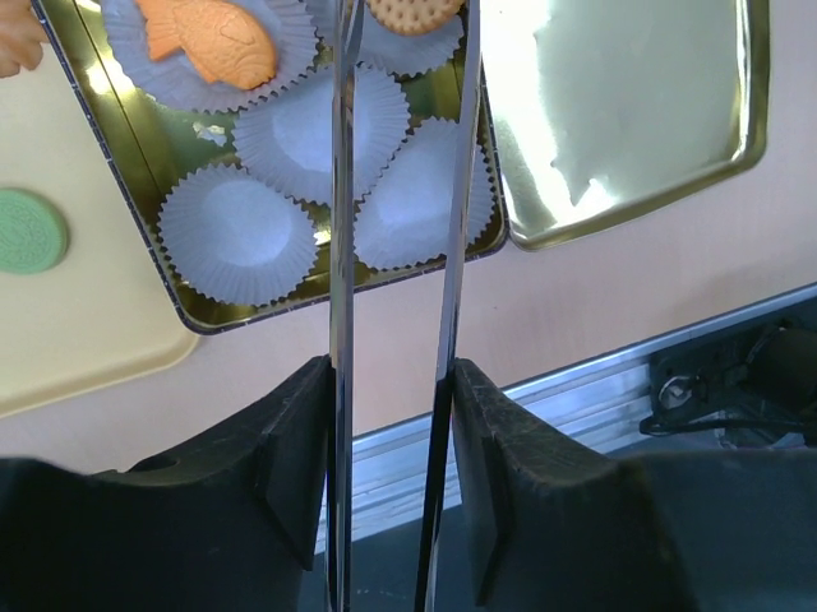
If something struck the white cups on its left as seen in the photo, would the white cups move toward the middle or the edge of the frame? the middle
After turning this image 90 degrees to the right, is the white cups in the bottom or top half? top
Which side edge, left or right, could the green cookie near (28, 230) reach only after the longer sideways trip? right
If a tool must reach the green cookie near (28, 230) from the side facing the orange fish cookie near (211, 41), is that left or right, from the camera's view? right
